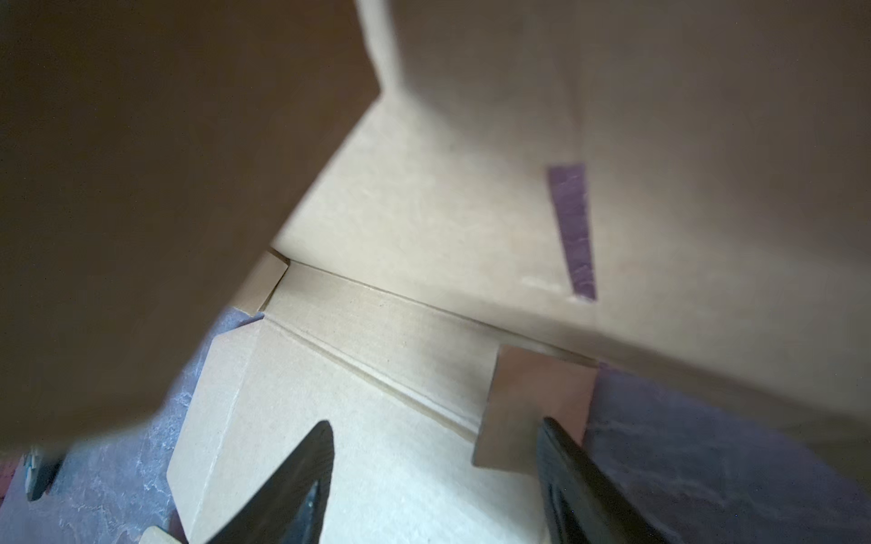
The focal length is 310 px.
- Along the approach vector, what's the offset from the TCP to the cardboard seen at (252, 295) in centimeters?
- about 11.8 centimetres
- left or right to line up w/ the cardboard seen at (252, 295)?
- left
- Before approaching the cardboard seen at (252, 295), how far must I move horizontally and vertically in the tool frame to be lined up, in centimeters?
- 12.0 centimetres to the left; 2.5 centimetres down
